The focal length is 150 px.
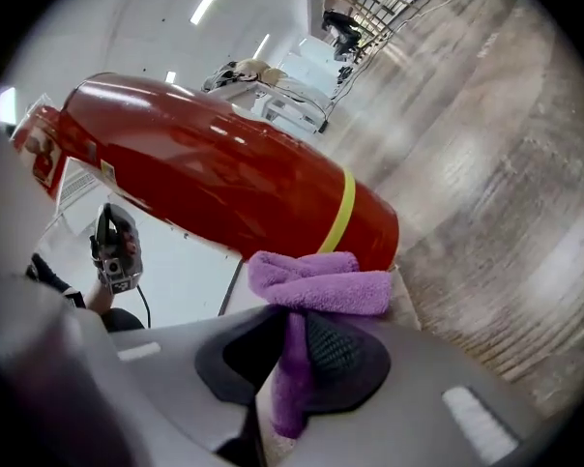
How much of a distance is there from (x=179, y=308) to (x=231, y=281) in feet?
3.099

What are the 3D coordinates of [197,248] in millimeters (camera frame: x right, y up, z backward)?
(-1823, -300, -2578)

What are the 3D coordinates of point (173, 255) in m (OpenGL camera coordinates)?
(-2.152, -0.406, -2.265)

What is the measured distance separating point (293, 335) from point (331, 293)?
42mm

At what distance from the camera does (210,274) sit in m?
2.352

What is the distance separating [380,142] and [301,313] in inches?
28.69

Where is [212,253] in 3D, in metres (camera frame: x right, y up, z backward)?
(-1.535, -0.391, -2.636)

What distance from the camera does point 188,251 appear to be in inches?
96.46

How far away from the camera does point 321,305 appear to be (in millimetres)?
96

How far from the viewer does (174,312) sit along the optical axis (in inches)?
66.34

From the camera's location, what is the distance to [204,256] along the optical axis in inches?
99.46

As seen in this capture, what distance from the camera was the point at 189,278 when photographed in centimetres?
213.1

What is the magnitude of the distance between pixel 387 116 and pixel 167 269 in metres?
3.247

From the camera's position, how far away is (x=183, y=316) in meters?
1.707

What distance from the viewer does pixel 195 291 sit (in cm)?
204.9

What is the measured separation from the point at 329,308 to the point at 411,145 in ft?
1.475

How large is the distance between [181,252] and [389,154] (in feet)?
10.357

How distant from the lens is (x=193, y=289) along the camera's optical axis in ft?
6.737
